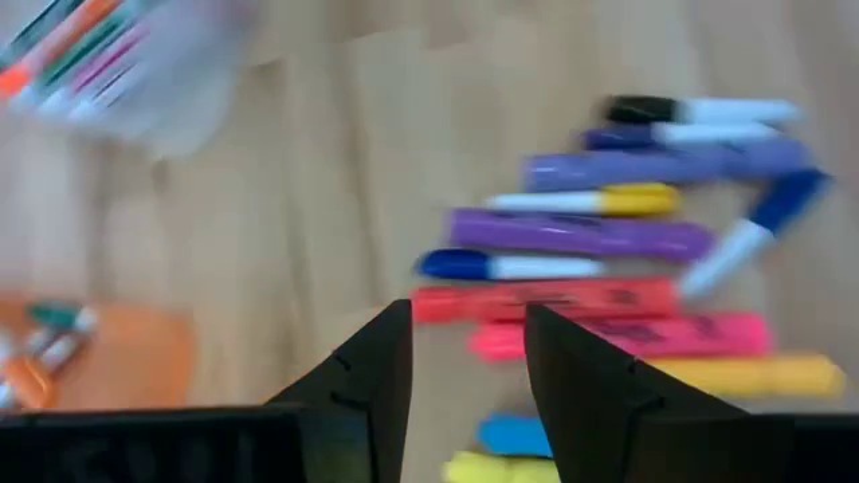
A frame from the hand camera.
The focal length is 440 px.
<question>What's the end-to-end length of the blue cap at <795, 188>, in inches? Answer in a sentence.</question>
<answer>The overall length of the blue cap at <795, 188> works out to 1.3 inches.</answer>
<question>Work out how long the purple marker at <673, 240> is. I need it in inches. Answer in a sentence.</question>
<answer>In the real world, the longest dimension of the purple marker at <673, 240> is about 4.4 inches.</answer>
